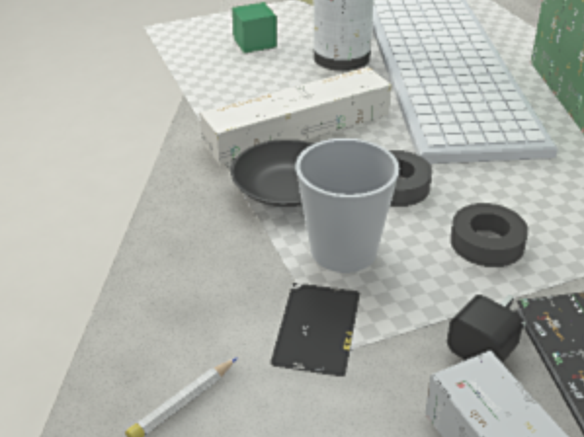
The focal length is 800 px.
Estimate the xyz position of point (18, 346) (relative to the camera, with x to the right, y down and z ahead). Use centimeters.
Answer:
(-52.6, 24.5, 152.6)

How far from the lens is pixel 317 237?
2.062 feet

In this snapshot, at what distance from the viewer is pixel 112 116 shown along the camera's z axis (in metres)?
2.180

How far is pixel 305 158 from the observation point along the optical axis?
0.629m

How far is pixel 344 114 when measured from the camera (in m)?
0.802

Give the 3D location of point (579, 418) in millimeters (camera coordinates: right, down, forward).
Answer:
(186, 130, 536)

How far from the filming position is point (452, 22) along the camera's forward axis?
96.6 centimetres

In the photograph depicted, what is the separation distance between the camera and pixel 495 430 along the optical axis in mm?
483

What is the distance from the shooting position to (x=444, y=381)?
0.511m

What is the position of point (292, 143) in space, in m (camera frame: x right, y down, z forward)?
(0.000, -0.072, 0.758)

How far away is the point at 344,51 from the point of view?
0.892 metres

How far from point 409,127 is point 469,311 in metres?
0.280

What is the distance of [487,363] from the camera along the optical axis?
52.2 centimetres
